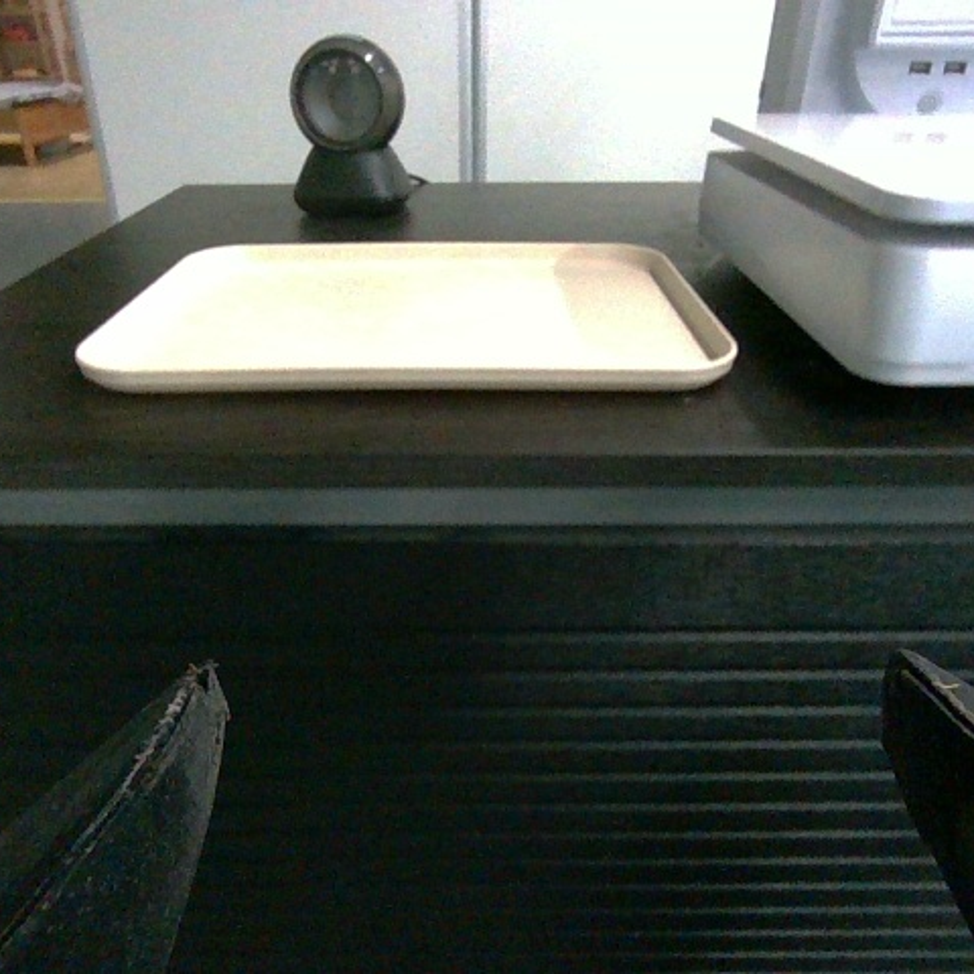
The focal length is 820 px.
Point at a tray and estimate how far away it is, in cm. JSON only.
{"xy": [414, 315], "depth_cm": 45.9}
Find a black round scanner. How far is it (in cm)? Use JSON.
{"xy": [345, 128], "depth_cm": 66.3}
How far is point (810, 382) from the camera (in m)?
0.364
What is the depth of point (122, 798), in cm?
7.7
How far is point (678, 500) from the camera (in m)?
0.322
